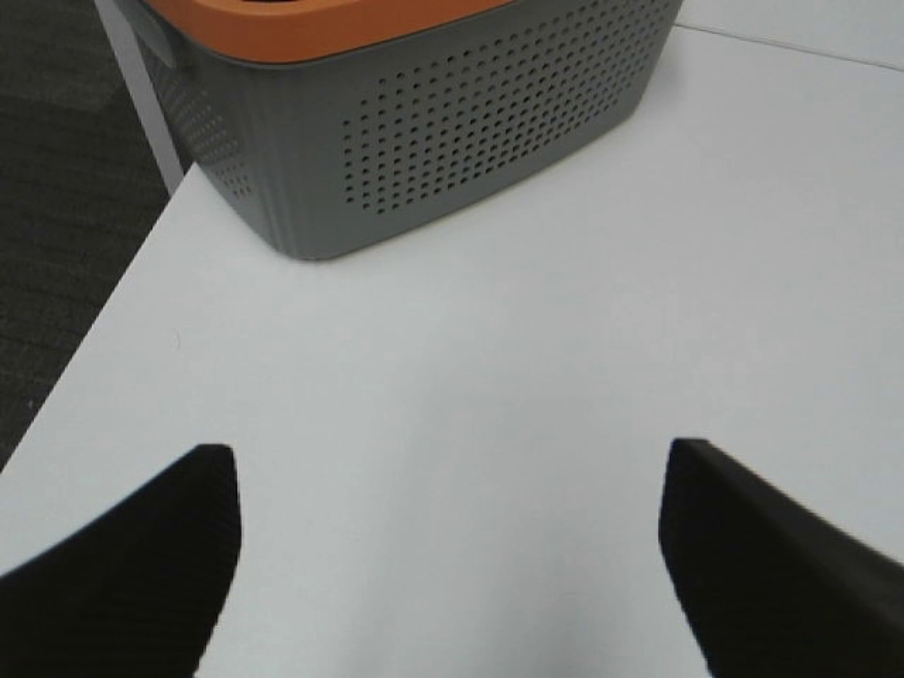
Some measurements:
**Question:** Needed: the hand-frame displacement taking the fingertips to the grey basket located at (346, 149).
1: right 5 centimeters, up 2 centimeters and forward 29 centimeters
2: left 5 centimeters, up 2 centimeters and forward 29 centimeters
**Answer:** 2

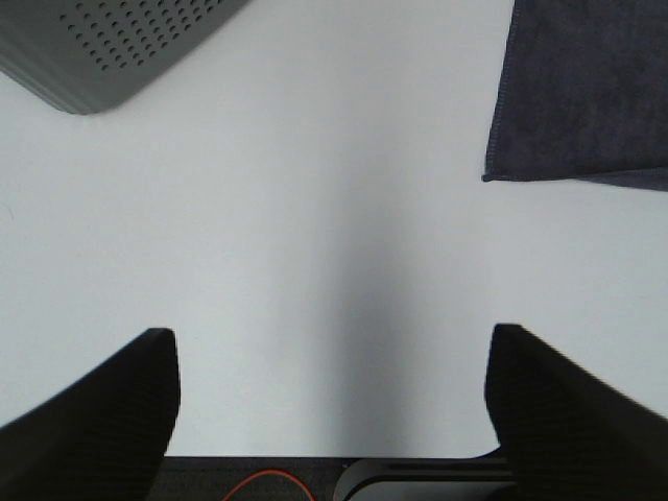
**Question:** Needed: the hand-frame displacement taking the fingertips to the dark charcoal towel located at (580, 114).
1: right 20 centimeters, up 1 centimeter and forward 31 centimeters
2: left 20 centimeters, up 1 centimeter and forward 31 centimeters
**Answer:** 1

